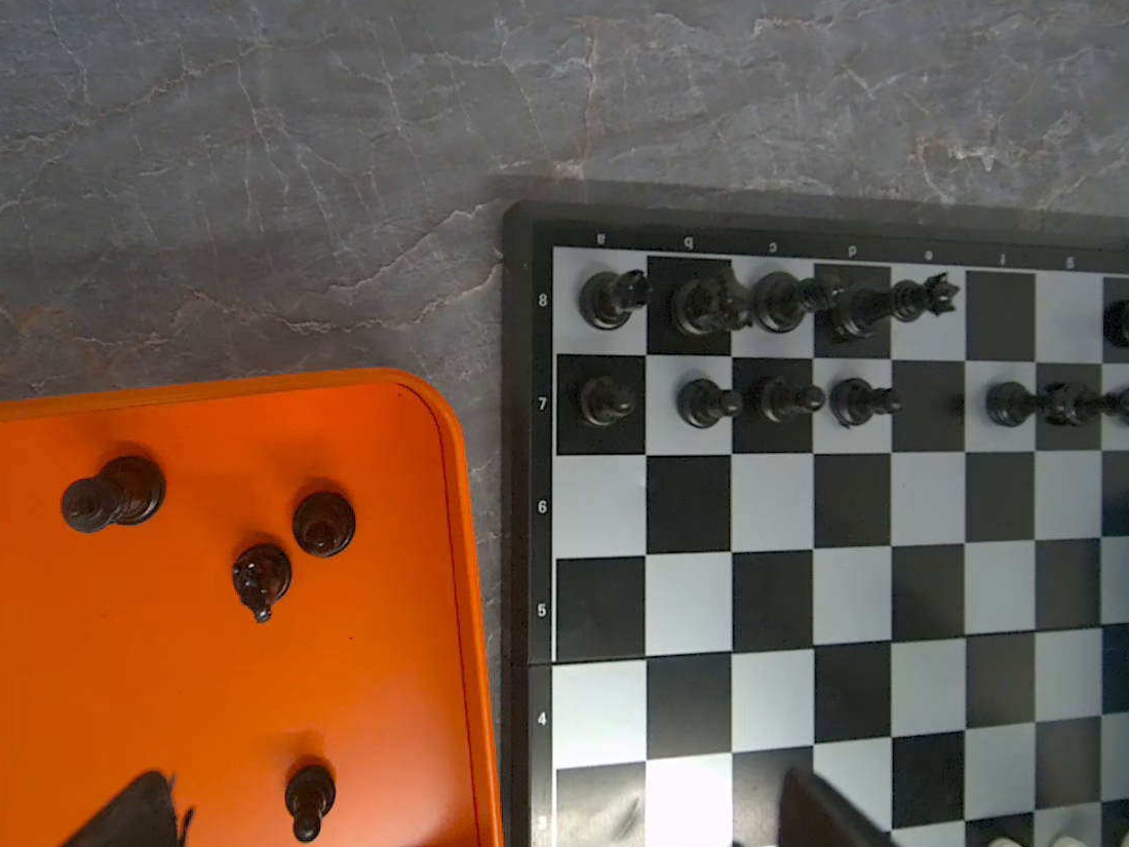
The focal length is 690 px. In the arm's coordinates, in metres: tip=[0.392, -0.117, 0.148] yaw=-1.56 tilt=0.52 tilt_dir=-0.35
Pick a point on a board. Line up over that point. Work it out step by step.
Board: pixel (527, 467)
Where the gripper would land: (393, 583)
Gap right in the picture ~ 0.042 m
Gap up in the picture ~ 0.036 m
Picture right, in the arm's axes = (cos(yaw), sin(yaw)) = (cos(-1.56), sin(-1.56)) = (0.011, -1.000)
Picture up, in the arm's axes = (-sin(yaw), cos(yaw)) = (1.000, 0.011)
Move = gap right * picture right + gap up * picture up = 0.042 * (0.011, -1.000) + 0.036 * (1.000, 0.011) = (0.036, -0.042) m
New position = tip + move = (0.392, -0.117) + (0.036, -0.042) = (0.428, -0.159) m
Length of the move = sqrt(0.036**2 + (-0.042)**2) = 0.055 m
Lined up to begin with (within 0.02 m)? 0.055 >= 0.02, so no
